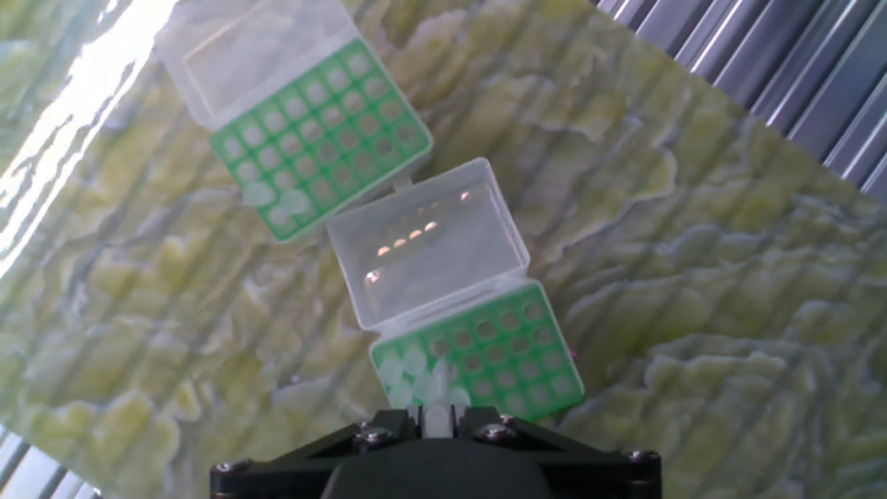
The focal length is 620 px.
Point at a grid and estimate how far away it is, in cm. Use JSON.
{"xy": [312, 147], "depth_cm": 40.8}
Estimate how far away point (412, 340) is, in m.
0.418
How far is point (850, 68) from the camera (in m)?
0.536
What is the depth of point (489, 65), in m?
0.535
